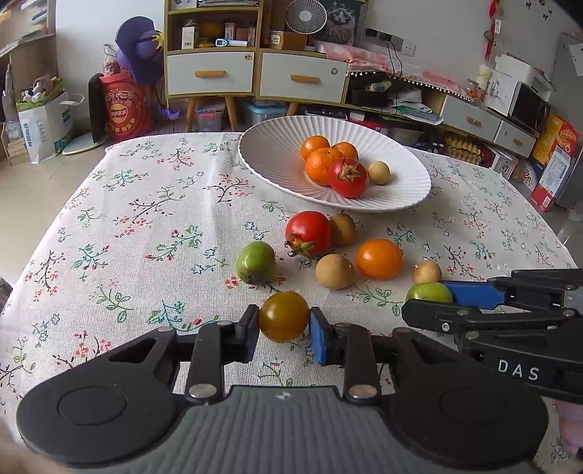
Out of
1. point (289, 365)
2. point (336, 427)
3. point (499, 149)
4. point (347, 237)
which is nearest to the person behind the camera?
point (336, 427)

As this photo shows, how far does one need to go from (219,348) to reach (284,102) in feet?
4.066

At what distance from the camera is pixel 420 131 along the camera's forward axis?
1.193m

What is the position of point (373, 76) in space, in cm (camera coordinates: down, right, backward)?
(-75.6, 39.2, -96.1)

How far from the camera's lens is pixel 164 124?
113.6 centimetres

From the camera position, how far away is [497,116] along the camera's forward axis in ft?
3.491

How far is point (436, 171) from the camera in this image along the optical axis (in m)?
0.383

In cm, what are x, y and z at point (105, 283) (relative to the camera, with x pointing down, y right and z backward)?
(2.6, -14.0, -18.0)

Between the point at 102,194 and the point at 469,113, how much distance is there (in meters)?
1.596

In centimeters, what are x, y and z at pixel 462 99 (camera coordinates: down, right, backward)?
(-77.5, 92.3, -101.3)

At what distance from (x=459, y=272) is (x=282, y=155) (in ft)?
0.751

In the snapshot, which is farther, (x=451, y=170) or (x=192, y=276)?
(x=451, y=170)

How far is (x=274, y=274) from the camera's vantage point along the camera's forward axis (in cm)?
20.6

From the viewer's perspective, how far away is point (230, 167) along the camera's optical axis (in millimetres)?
301

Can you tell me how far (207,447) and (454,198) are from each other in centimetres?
40.6

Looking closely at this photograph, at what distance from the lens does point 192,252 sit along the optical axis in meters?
0.212

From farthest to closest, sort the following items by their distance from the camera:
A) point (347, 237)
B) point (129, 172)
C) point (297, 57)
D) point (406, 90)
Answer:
point (406, 90), point (297, 57), point (129, 172), point (347, 237)

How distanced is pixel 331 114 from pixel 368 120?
0.643ft

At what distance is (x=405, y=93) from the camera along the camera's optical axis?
41.80 inches

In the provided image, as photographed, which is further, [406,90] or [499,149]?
[499,149]

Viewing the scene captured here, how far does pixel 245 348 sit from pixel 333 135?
0.313 metres

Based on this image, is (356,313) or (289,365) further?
(356,313)

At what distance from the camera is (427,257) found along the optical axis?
232 mm
